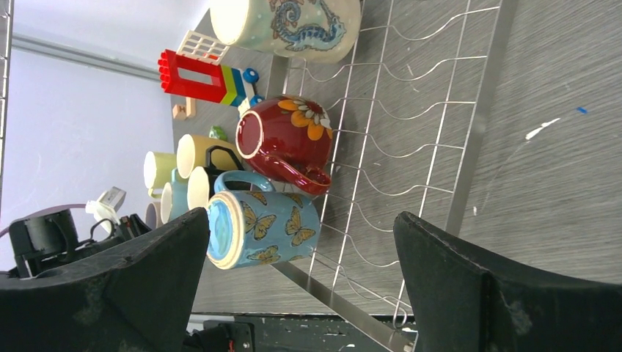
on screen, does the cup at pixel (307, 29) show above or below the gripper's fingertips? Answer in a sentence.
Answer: The cup at pixel (307, 29) appears above the gripper's fingertips in the picture.
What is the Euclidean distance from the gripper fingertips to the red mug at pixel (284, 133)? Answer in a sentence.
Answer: The distance from the fingertips to the red mug at pixel (284, 133) is 21.0 cm.
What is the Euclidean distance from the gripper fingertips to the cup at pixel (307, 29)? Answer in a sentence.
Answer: The distance from the fingertips to the cup at pixel (307, 29) is 23.5 cm.
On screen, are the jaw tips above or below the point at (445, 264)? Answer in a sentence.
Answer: The jaw tips appear above the point at (445, 264) in the frame.
